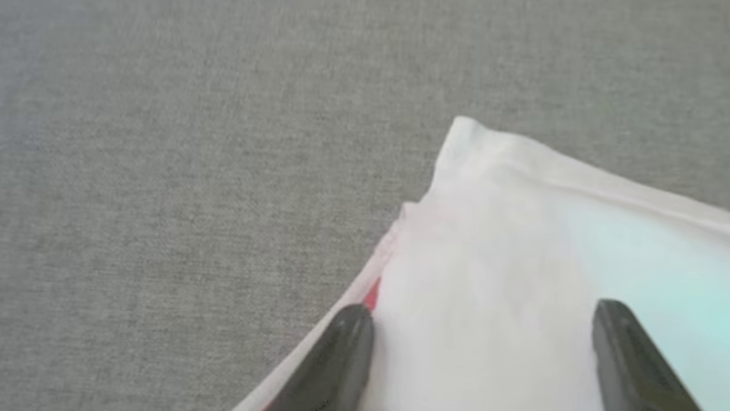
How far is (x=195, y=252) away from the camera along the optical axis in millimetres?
141

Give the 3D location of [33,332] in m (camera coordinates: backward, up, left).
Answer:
(-0.137, -0.030, 0.075)

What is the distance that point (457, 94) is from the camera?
6.05 inches

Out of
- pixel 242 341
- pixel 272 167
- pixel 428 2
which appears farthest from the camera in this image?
pixel 428 2

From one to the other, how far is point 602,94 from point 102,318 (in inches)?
5.47

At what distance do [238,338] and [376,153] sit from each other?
0.186 feet

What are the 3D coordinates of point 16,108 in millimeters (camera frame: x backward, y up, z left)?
(-171, 25, 93)

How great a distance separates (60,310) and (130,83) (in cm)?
6.6

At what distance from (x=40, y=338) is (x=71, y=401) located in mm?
18

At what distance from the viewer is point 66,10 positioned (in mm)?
191

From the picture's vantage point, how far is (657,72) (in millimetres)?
151

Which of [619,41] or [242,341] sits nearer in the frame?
[242,341]

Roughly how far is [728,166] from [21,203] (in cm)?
18.2

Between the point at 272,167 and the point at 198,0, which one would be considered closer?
the point at 272,167

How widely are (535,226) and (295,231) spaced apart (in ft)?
0.190

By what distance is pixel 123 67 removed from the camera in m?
0.174

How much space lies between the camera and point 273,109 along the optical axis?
15.8 cm

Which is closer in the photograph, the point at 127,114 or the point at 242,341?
the point at 242,341

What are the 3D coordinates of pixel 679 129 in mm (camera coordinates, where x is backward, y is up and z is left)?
(-141, 22, -86)

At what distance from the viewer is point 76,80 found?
0.570 ft

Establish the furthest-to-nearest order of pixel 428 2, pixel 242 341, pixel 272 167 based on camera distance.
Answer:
pixel 428 2 > pixel 272 167 > pixel 242 341

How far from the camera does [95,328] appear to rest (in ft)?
0.444

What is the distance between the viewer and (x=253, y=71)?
0.547ft
